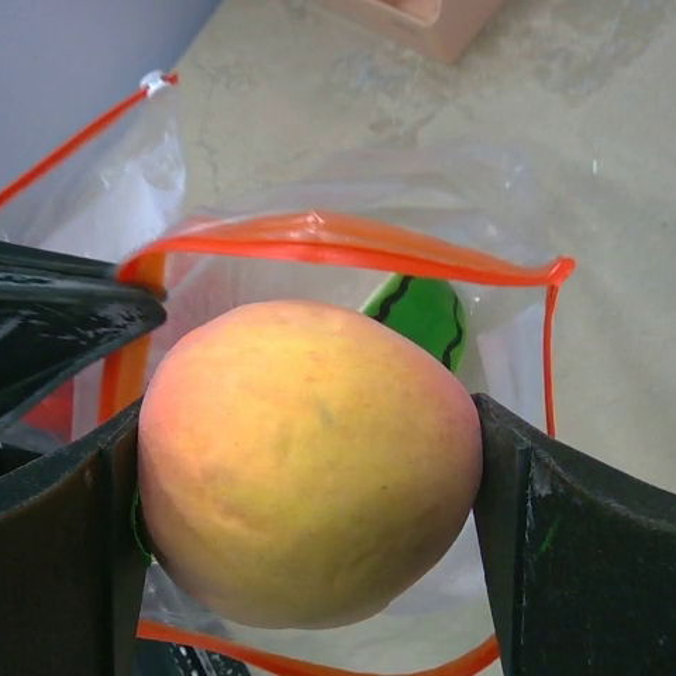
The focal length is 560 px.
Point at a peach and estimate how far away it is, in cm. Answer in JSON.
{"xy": [309, 444], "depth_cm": 9.8}
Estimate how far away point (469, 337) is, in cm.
33.6
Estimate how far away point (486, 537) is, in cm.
12.2
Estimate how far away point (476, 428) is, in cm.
12.0
